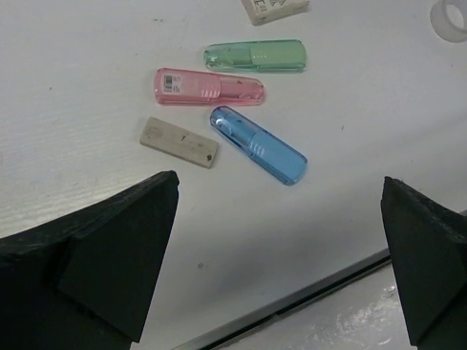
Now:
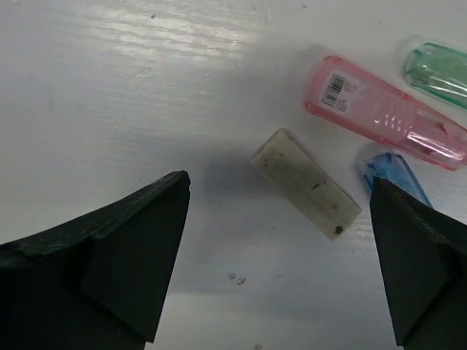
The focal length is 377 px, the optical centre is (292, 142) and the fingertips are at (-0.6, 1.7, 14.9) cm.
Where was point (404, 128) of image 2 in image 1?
[217, 89]
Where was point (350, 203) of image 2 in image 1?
[208, 140]
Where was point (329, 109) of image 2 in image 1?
[170, 93]
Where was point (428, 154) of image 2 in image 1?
[239, 100]
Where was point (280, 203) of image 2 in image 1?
[165, 158]
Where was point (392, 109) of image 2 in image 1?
[205, 81]
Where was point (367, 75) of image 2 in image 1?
[184, 71]
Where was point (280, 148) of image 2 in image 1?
[153, 125]
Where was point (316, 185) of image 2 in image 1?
[183, 137]
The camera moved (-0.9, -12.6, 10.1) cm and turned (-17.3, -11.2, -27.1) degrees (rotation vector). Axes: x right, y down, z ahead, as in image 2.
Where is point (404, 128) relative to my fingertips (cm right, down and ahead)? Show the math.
Match in image 1: (217, 89)
Lens distortion: small
With the camera's turn undone = (217, 89) rotated by (17.3, 11.2, 27.1) degrees = (349, -45)
Disparity in y = -45 - 128 = -173 px
Pixels from centre = -45 - 142 = -187 px
Depth = (focal length * move down - pixels from centre * move ahead) / disparity = (377 * (-12.6) - (-187) * 10.1) / (-173) = (-4750.2 - (-1888.7)) / (-173) = -2861.5 / (-173) = 16.5 cm
Right of the camera = (x - centre x) * depth / focal length = (404 - 292) * 16.5 / 377 = 4.9 cm
Down from the camera = (y - centre y) * depth / focal length = (128 - 142) * 16.5 / 377 = -0.6 cm
Offset = (right, down, depth) - fingertips = (4.9, -0.6, 16.5) - (-0.6, 1.7, 14.9) = (5.5, -2.3, 1.6) cm
Would the fingertips close on that exact spot? no
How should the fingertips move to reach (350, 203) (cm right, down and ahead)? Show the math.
Match in image 1: (208, 140)
Lens distortion: small
With the camera's turn undone = (208, 140) rotated by (17.3, 11.2, 27.1) degrees = (316, 5)
Disparity in y = 5 - 203 = -198 px
Pixels from centre = 5 - 142 = -137 px
Depth = (focal length * move down - pixels from centre * move ahead) / disparity = (377 * (-12.6) - (-137) * 10.1) / (-198) = (-4750.2 - (-1383.7)) / (-198) = -3366.5 / (-198) = 17.0 cm
Right of the camera = (x - centre x) * depth / focal length = (350 - 292) * 17.0 / 377 = 2.6 cm
Down from the camera = (y - centre y) * depth / focal length = (203 - 142) * 17.0 / 377 = 2.8 cm
Offset = (right, down, depth) - fingertips = (2.6, 2.8, 17.0) - (-0.6, 1.7, 14.9) = (3.2, 1.1, 2.1) cm
Would the fingertips close on that exact spot? no
